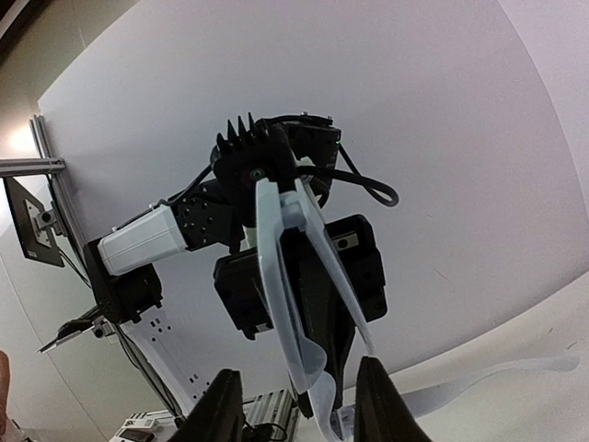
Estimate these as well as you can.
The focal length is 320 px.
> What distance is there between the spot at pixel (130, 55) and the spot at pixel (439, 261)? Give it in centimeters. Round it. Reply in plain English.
Straight-line distance, the spot at pixel (130, 55) to the spot at pixel (439, 261): 77 cm.
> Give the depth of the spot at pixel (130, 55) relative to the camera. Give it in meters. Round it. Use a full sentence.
The spot at pixel (130, 55) lies at roughly 0.57 m from the camera.
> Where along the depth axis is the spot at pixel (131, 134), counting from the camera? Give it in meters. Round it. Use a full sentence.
The camera is separated from the spot at pixel (131, 134) by 0.60 m.
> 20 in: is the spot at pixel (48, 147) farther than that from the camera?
yes
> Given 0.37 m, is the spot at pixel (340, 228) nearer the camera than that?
yes
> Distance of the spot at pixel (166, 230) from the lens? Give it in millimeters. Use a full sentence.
The depth of the spot at pixel (166, 230) is 318 mm.
